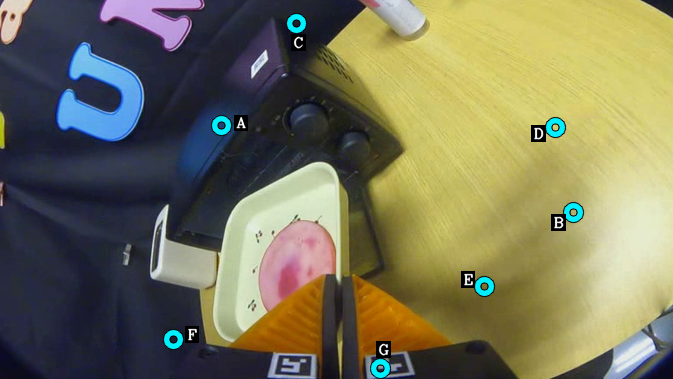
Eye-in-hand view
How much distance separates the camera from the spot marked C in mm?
Roughly 623 millimeters.
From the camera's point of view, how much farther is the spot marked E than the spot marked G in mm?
Roughly 160 millimeters.
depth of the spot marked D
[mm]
Roughly 207 millimeters.
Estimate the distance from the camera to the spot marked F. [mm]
Roughly 709 millimeters.
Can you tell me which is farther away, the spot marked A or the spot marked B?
The spot marked A.
